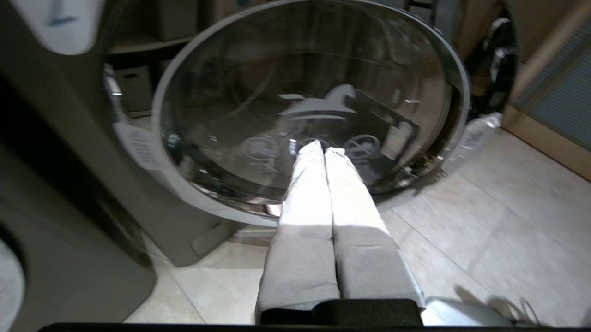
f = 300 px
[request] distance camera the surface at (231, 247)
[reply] ~36.8 in
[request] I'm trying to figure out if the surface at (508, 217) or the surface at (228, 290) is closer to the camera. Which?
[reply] the surface at (228, 290)
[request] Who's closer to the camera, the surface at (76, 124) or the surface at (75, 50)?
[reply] the surface at (75, 50)
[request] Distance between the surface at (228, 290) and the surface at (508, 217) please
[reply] ~38.8 in
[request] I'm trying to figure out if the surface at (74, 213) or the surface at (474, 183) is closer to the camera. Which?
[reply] the surface at (74, 213)
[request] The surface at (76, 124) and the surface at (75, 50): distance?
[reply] ~4.1 in
